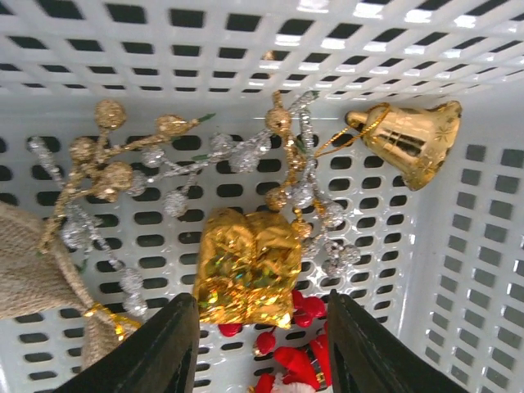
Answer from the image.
For the gold foil gift ornament near (250, 253), the width is 34 mm.
The distance of the burlap sack near (38, 282) from the gold bell near (412, 138) is about 138 mm.
